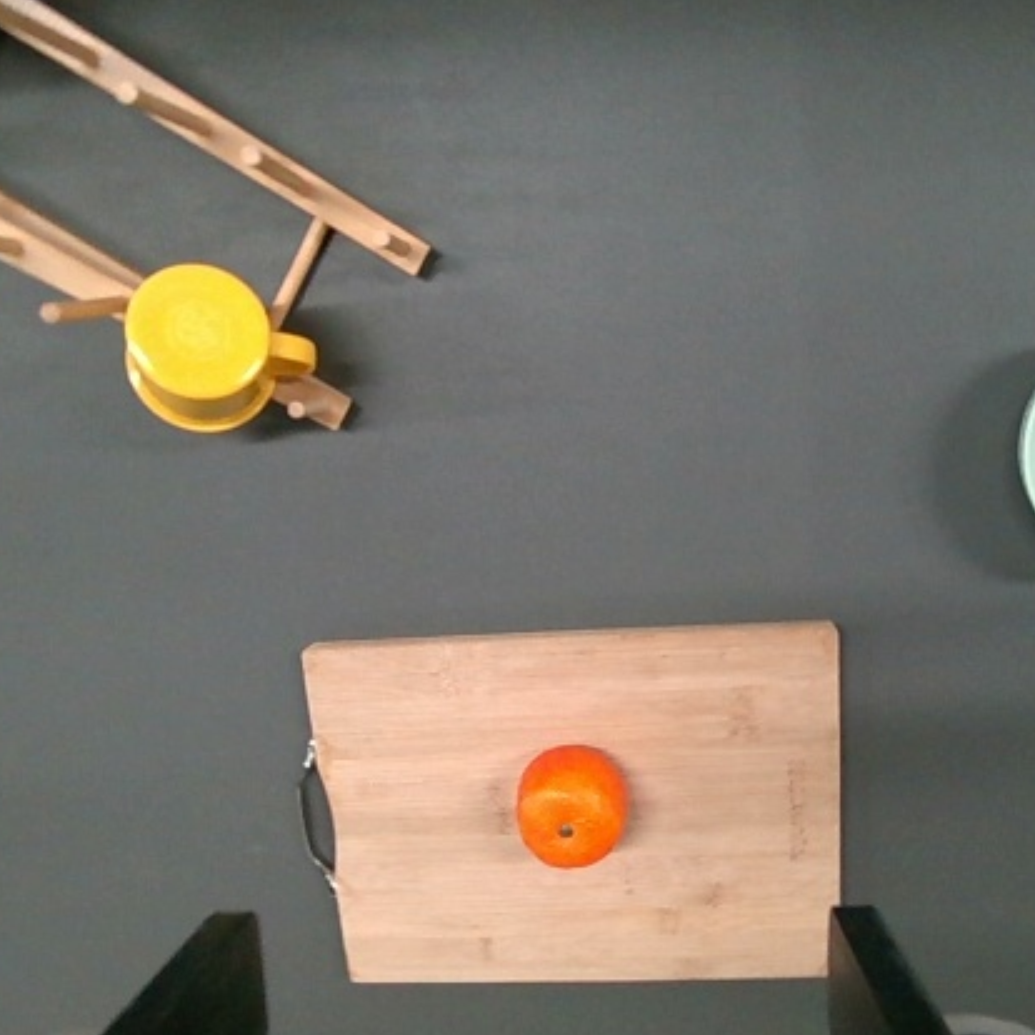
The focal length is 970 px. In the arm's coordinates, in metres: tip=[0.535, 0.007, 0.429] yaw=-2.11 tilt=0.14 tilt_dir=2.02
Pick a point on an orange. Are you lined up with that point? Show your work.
Orange: at (573, 806)
Spot straight below the gripper: (649, 560)
Error right in the image ≈ -0.042 m
Error up in the image ≈ -0.132 m
Image right, in the arm's axes = (cos(yaw), sin(yaw)) = (cos(-2.11), sin(-2.11)) = (-0.513, -0.858)
Image up, in the arm's axes = (-sin(yaw), cos(yaw)) = (0.858, -0.513)
Move = error right * image right + error up * image up = -0.042 * (-0.513, -0.858) + (-0.132) * (0.858, -0.513) = (-0.092, 0.104) m
New position = tip + move = (0.535, 0.007) + (-0.092, 0.104) = (0.443, 0.111) m
Length of the move = sqrt((-0.092)^2 + 0.104^2) = 0.139 m
Lined up (within 0.02 m)? 0.139 >= 0.02, so no
